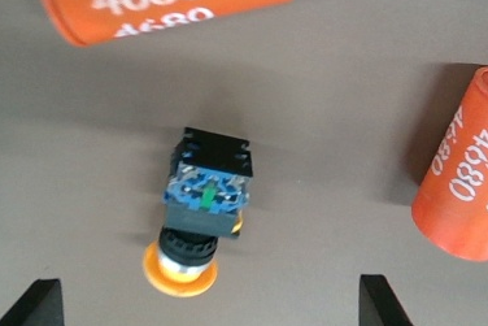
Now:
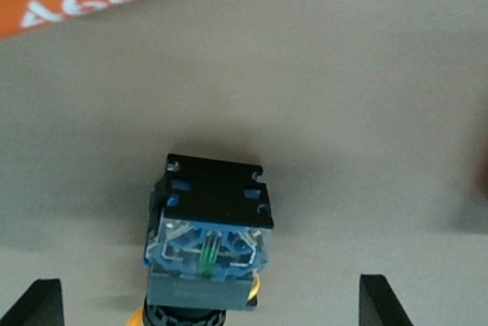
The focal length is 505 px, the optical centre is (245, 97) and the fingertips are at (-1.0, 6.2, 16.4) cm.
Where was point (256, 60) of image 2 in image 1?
[248, 66]
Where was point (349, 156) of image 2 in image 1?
[309, 138]
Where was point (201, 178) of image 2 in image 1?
[207, 142]
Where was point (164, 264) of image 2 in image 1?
[178, 197]
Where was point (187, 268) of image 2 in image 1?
[193, 202]
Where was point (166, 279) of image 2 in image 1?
[179, 209]
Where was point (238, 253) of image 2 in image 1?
[228, 194]
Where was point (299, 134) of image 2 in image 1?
[274, 119]
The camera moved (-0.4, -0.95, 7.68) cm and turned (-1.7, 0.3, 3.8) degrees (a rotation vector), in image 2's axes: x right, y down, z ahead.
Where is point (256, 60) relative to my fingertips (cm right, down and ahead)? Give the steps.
Match in image 1: (248, 66)
Lens distortion: small
Corrected for the turn = (248, 66) rotated by (1.7, -0.3, -3.8) degrees = (243, 51)
Parallax in x = 243 − 256 = -13 px
Pixels from centre = 243 − 245 = -2 px
Depth = (focal length × move right − pixels from centre × move ahead) / parallax = (505 × (-0.4) − (-2) × 7.68) / (-13) = (-202 − (-15.36)) / (-13) = -186.64 / (-13) = 14.4 cm
Right of the camera = (x − centre x) × depth / focal length = (256 − 245) × 14.4 / 505 = 0.3 cm
Down from the camera = (y − centre y) × depth / focal length = (60 − 97) × 14.4 / 505 = -1.1 cm
Offset = (right, down, depth) − fingertips = (0.3, -1.1, 14.4) − (-1.0, 6.2, 16.4) = (1.3, -7.3, -2.0) cm
Would closing now pinch that exact spot? no
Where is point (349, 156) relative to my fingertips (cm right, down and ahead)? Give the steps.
Match in image 1: (309, 138)
Lens distortion: small
Corrected for the turn = (309, 138) rotated by (1.7, -0.3, -3.8) degrees = (308, 119)
Parallax in x = 308 − 349 = -41 px
Pixels from centre = 308 − 245 = 63 px
Depth = (focal length × move right − pixels from centre × move ahead) / parallax = (505 × (-0.4) − 63 × 7.68) / (-41) = (-202 − 483.84) / (-41) = -685.84 / (-41) = 16.7 cm
Right of the camera = (x − centre x) × depth / focal length = (349 − 245) × 16.7 / 505 = 3.4 cm
Down from the camera = (y − centre y) × depth / focal length = (156 − 97) × 16.7 / 505 = 2.0 cm
Offset = (right, down, depth) − fingertips = (3.4, 2.0, 16.7) − (-1.0, 6.2, 16.4) = (4.4, -4.2, 0.3) cm
Would closing now pinch that exact spot? no
